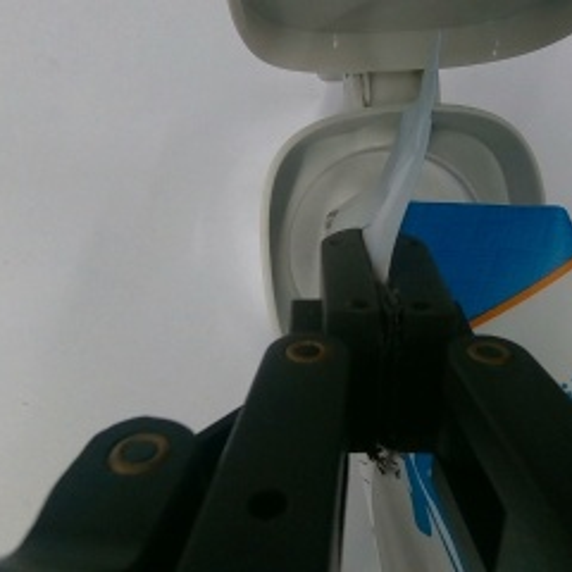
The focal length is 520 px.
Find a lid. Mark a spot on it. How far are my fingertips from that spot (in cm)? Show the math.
Where the fingertips would meet: pixel (379, 295), depth ≈ 11.2 cm
Lid: pixel (332, 36), depth ≈ 11.6 cm
Ahead = object depth - fingertip depth = 11.6 - 11.2 = 0.4 cm
Right of the fingertips ≈ -1.0 cm
Down from the fingertips ≈ -5.8 cm
Distance = sqrt(ahead^2 + right^2 + down^2) = sqrt(0.4^2 + (-1.0)^2 + (-5.8)^2) = 5.9 cm
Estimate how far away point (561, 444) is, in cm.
6.1
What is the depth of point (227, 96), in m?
0.221
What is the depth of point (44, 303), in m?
0.221
